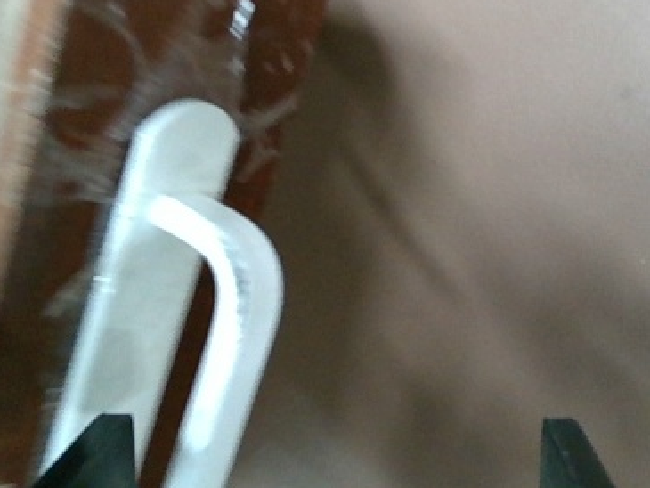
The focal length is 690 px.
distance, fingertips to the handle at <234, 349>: 28 mm
